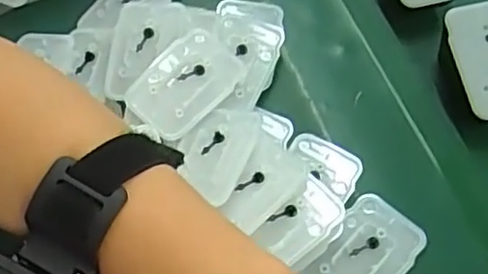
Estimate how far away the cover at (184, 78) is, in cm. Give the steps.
Endpoints: (140, 123), (226, 45)
Physical span ~ 6.8 cm
Apparent span = sqrt((226 - 140)**2 + (123 - 45)**2) = 116 px
Focal length ~ 640 px
Depth = focal length * physical span / apparent span = 640 * 6.8 / 116 = 37.5 cm
